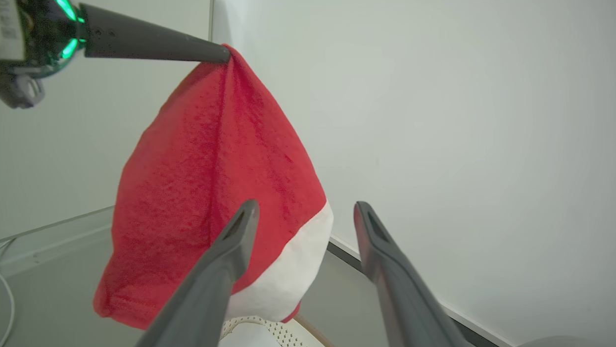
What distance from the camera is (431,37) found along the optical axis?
0.551 m

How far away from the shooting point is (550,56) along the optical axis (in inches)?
17.25

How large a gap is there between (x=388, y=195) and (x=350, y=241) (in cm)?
21.7

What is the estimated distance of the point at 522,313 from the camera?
0.543 meters

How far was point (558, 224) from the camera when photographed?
1.558 feet

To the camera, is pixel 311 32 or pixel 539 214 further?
pixel 311 32

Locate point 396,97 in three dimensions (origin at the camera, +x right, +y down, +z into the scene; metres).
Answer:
(0.222, -0.192, 0.620)

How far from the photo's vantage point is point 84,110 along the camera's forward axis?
0.513 metres

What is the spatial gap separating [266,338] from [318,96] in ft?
2.154

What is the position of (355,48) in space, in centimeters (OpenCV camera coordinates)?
(12.4, -33.0, 65.4)

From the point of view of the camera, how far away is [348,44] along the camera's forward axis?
2.178ft

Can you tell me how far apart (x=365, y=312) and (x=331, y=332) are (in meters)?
0.127

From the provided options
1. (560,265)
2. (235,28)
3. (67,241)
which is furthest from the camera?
(235,28)

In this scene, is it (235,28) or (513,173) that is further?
(235,28)

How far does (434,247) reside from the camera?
64.2cm

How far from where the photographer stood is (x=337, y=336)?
57.3 cm

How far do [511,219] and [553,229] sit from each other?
0.080 meters
